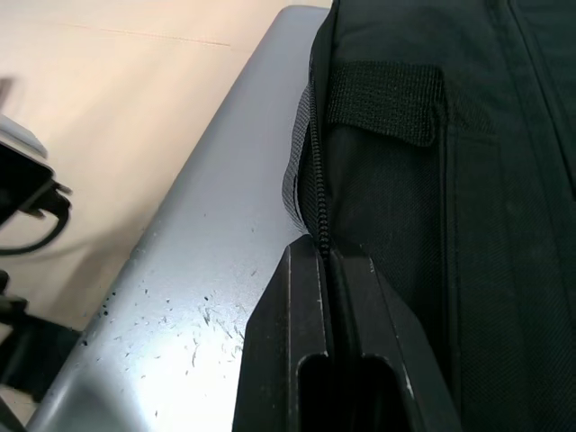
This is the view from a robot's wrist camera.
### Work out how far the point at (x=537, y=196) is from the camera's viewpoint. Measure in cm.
11.6

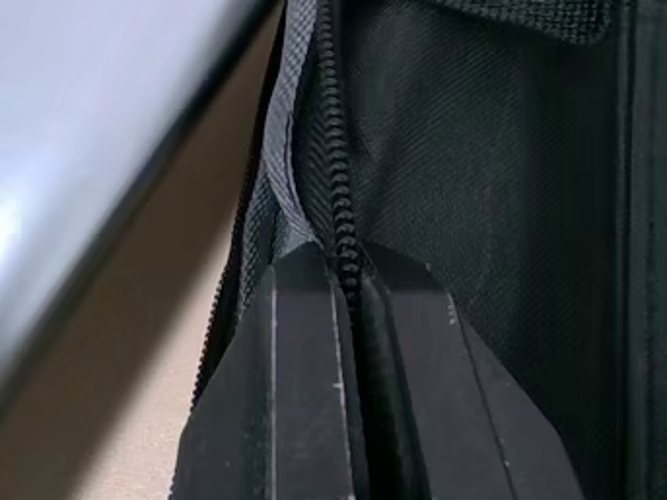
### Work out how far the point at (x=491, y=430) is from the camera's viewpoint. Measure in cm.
6.6

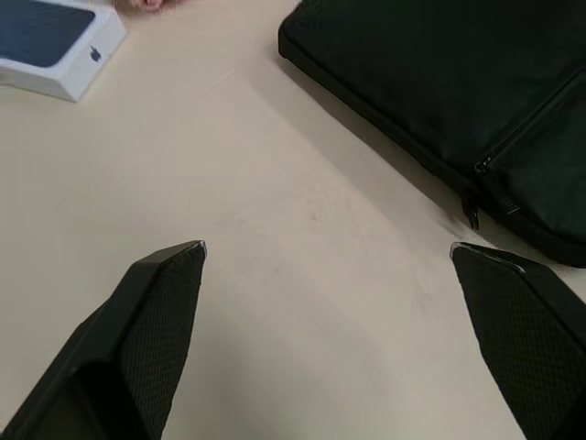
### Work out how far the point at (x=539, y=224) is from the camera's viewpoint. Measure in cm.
19.2

